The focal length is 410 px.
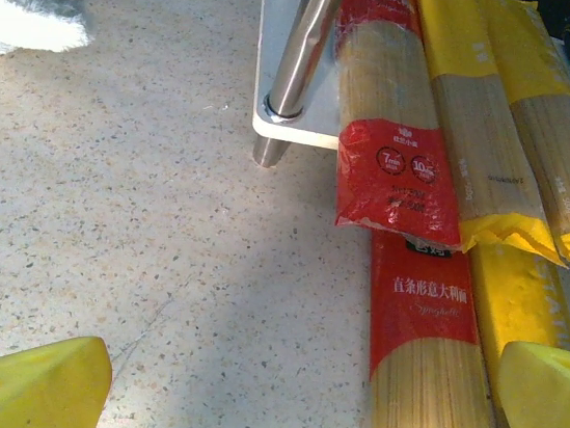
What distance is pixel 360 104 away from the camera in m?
0.283

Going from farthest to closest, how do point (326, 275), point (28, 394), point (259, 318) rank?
point (326, 275) → point (259, 318) → point (28, 394)

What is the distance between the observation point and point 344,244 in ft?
1.090

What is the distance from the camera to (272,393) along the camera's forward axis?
0.267 metres

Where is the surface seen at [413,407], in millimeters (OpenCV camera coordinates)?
(85, 127, 261)

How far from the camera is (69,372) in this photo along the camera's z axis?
0.080 meters

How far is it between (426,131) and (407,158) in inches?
1.41

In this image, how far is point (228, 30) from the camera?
0.412 m

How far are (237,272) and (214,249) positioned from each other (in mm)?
24

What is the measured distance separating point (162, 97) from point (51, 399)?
1.037 feet

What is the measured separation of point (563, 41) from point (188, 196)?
447mm

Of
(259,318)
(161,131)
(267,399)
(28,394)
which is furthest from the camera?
(161,131)

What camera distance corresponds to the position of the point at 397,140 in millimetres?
267

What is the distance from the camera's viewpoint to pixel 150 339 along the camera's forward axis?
0.264 metres

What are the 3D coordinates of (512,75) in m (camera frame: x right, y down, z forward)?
(0.207, -0.126, 0.359)

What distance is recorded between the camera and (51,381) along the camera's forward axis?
0.246 ft

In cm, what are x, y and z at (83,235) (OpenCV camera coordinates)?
(-14.0, 1.5, 28.3)

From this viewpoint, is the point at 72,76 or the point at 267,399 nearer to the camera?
the point at 267,399

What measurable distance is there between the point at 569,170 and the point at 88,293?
1.197 ft

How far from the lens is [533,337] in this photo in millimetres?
305

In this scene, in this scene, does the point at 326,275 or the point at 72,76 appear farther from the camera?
the point at 72,76

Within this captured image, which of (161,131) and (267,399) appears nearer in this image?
(267,399)

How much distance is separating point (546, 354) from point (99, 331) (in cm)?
25.2
